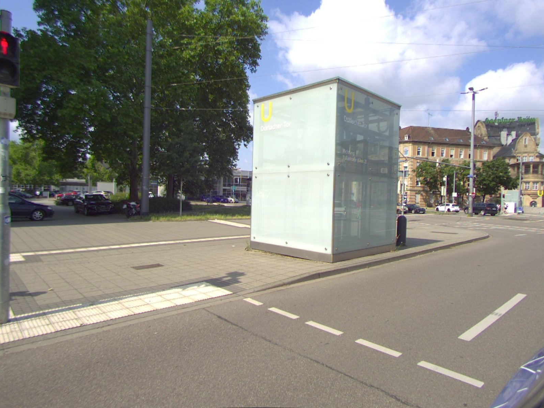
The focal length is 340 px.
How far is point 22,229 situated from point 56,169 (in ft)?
72.0

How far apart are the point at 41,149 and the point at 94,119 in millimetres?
6032

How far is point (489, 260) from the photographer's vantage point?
9.47 meters

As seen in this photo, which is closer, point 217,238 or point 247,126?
point 247,126

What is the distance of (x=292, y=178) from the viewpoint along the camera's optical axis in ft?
27.5

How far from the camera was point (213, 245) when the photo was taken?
10658mm

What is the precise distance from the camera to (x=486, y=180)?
2966 inches

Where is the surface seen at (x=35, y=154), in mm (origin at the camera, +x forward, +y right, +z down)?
(22894, -16477, -3327)

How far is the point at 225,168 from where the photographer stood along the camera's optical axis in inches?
1657

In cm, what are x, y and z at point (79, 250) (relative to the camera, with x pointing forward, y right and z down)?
(884, -513, 119)

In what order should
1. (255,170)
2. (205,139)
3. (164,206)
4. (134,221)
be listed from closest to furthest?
(255,170)
(134,221)
(164,206)
(205,139)

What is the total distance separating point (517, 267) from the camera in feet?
27.5

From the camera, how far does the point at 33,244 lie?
939 cm

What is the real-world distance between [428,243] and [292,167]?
6684 millimetres

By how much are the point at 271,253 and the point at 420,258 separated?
4.10 meters

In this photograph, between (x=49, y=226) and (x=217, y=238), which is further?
(x=49, y=226)

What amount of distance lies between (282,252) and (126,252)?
13.9ft

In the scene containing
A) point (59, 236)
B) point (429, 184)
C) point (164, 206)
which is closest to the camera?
point (59, 236)

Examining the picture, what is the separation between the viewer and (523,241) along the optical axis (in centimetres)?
1476

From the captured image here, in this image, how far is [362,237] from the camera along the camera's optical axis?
28.7ft

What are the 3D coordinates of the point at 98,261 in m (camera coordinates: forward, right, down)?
(7.66, -4.01, 1.28)

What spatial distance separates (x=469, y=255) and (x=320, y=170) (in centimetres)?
567

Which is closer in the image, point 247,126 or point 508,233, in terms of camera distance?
point 247,126
